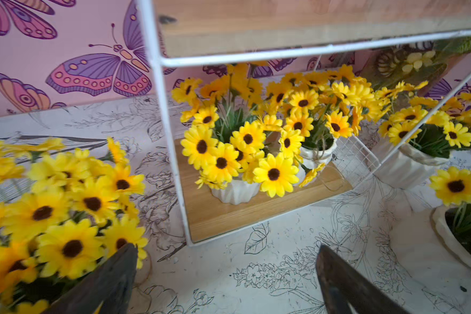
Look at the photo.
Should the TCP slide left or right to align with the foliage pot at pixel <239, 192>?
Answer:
right
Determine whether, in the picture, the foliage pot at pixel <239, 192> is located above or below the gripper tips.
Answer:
above
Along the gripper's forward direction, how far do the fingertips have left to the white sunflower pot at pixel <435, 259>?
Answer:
approximately 3.3 inches
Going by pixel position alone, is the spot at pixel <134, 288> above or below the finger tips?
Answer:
below
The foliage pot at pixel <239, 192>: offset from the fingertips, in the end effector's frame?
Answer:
right 0.7 inches, down 3.0 inches, forward 5.6 inches
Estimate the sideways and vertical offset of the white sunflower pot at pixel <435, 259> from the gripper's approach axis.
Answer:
right 10.4 inches, down 5.1 inches
